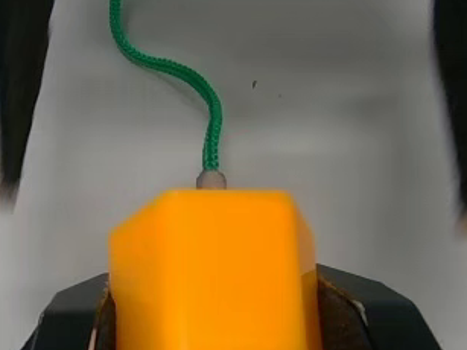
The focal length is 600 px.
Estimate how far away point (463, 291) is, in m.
0.10
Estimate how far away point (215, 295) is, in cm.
7.7
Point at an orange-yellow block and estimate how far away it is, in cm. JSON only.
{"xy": [215, 303], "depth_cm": 7.6}
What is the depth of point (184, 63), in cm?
11.8
